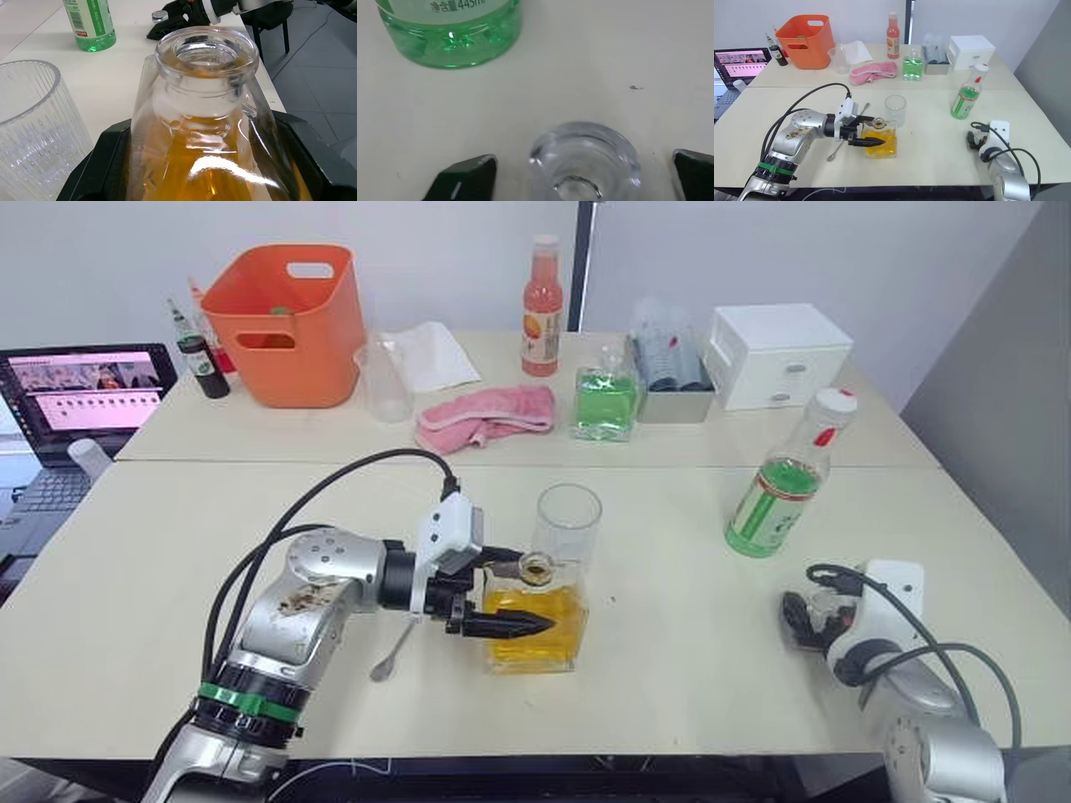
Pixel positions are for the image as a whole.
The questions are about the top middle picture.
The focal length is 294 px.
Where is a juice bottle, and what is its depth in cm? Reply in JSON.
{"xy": [448, 16], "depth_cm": 11.4}
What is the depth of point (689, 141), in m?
0.112
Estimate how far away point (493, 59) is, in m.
0.140
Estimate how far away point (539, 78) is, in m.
0.135
